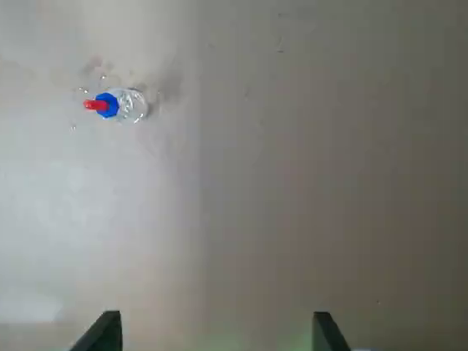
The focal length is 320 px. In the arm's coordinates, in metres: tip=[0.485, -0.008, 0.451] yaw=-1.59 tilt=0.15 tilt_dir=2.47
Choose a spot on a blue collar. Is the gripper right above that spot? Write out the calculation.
Blue collar: pixel (108, 105)
Going straight down, the gripper lands at: (256, 174)
Gap right in the picture ≈ -0.211 m
Gap up in the picture ≈ 0.119 m
Picture right, in the arm's axes = (cos(yaw), sin(yaw)) = (cos(-1.59), sin(-1.59)) = (-0.019, -1.000)
Picture up, in the arm's axes = (-sin(yaw), cos(yaw)) = (1.000, -0.019)
Move = gap right · picture right + gap up · picture up = -0.211 · (-0.019, -1.000) + 0.119 · (1.000, -0.019) = (0.123, 0.209) m
Goal = tip + move = (0.485, -0.008) + (0.123, 0.209) = (0.608, 0.201) m
Length of the move = √(0.123² + 0.209²) = 0.243 m
Lined up (within 0.02 m)? 0.243 ≥ 0.02, so no
